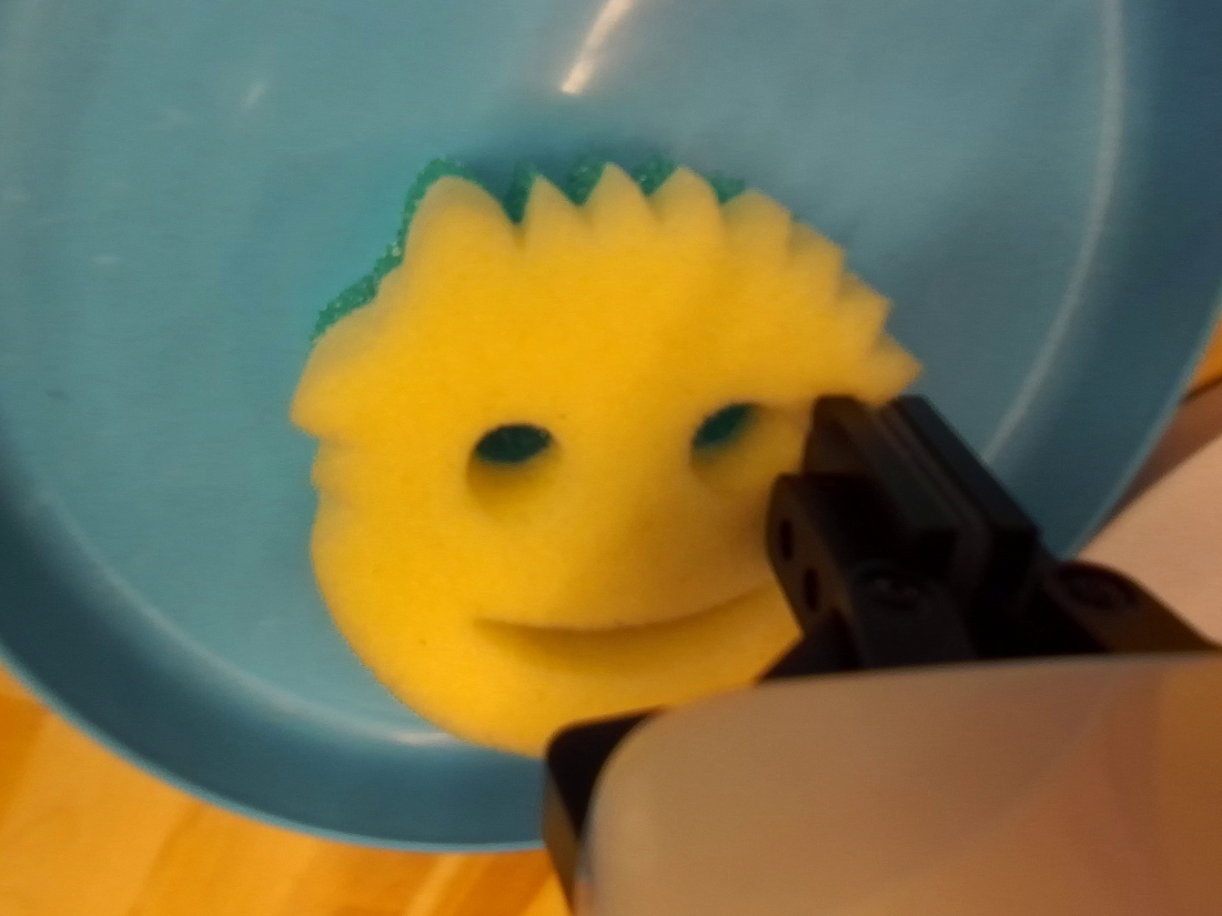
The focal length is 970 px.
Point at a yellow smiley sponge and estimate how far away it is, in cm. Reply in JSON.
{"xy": [595, 545], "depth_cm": 15.7}
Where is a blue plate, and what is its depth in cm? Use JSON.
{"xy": [105, 419], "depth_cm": 17.0}
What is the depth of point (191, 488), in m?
0.18
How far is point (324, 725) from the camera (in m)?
0.21
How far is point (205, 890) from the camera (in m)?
0.24
